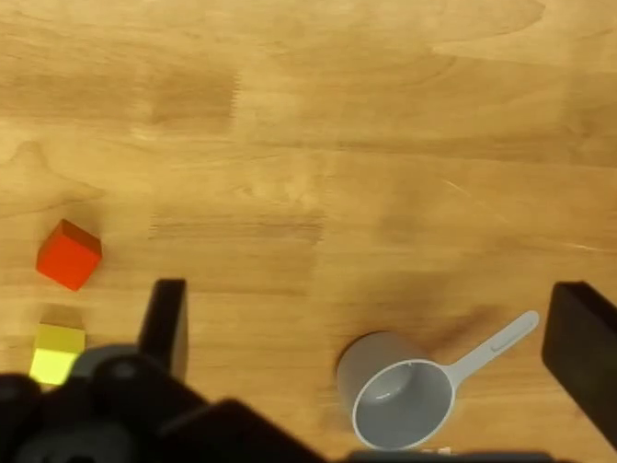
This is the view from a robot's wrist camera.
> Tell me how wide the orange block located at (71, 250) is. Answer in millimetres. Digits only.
37
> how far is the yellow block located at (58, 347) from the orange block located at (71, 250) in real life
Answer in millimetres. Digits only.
77
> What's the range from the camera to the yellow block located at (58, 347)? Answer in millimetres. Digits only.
480
